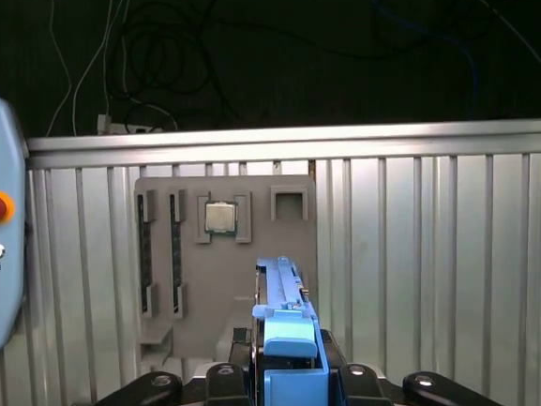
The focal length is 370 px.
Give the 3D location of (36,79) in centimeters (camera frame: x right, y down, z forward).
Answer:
(-82.9, -43.8, 128.0)

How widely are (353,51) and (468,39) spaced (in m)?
0.373

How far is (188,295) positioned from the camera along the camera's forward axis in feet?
1.426

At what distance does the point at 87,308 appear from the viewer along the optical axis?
0.454 metres

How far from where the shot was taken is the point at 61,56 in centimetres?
127.0

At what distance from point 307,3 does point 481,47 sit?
58.9 cm

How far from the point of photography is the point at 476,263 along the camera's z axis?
1.402 feet

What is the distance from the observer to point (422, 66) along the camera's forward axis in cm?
122.3

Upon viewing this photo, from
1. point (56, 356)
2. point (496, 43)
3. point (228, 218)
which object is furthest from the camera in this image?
point (496, 43)

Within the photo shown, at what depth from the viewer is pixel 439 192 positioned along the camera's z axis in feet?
1.390

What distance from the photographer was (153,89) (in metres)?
1.259

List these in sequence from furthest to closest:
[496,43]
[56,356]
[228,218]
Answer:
[496,43]
[56,356]
[228,218]

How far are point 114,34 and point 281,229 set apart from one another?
46.00 inches

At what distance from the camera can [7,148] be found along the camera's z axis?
1.328 ft

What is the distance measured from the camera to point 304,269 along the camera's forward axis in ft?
1.378

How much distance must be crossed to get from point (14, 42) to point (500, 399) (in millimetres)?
1652

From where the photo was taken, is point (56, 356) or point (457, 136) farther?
point (56, 356)

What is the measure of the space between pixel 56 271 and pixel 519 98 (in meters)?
1.400

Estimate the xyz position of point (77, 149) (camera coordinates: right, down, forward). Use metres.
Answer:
(-0.232, -0.064, 0.438)

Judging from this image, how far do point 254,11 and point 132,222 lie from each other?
3.388ft

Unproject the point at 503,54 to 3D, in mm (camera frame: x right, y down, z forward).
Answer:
(763, -484, 1212)

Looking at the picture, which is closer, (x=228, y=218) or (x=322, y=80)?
(x=228, y=218)

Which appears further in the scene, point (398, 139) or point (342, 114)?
point (342, 114)
